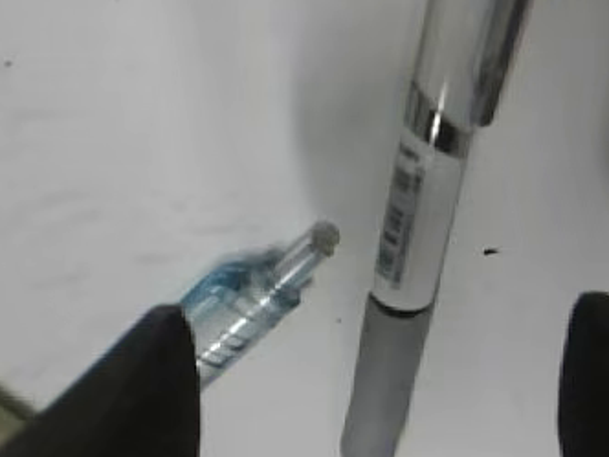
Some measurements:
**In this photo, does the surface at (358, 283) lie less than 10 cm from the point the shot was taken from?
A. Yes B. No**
B

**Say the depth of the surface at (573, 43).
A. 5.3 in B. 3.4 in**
A

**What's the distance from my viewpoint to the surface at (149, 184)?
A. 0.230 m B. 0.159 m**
B

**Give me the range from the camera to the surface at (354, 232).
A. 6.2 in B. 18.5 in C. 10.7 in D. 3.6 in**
A

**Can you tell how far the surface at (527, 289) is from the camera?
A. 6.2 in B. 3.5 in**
A

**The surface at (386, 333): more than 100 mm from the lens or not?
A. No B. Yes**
B

